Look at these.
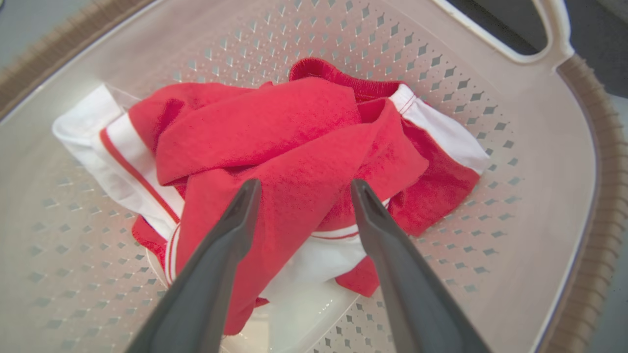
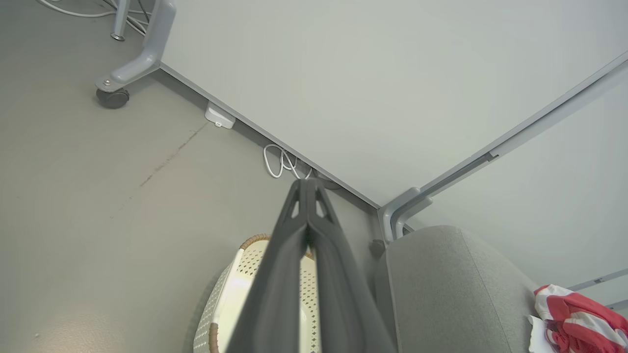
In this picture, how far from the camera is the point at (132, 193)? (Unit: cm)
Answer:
49.9
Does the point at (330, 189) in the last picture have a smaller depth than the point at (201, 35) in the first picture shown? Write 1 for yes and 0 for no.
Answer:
0
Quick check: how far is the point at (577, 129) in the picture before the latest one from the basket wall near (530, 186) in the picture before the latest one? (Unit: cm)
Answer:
3.6
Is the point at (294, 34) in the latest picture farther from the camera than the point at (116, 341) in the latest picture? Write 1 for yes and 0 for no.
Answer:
1
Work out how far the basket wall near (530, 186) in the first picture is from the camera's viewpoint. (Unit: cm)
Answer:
12.8
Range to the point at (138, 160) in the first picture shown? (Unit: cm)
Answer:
12.8
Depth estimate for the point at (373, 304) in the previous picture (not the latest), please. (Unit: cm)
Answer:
17.4
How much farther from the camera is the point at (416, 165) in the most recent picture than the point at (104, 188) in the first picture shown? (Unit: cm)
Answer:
69.6
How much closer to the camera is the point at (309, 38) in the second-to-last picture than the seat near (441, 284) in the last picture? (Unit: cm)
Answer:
33.7
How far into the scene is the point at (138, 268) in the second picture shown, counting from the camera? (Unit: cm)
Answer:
42.9
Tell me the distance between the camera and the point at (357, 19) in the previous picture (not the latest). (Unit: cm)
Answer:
17.9
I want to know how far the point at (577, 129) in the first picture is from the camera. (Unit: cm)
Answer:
11.5
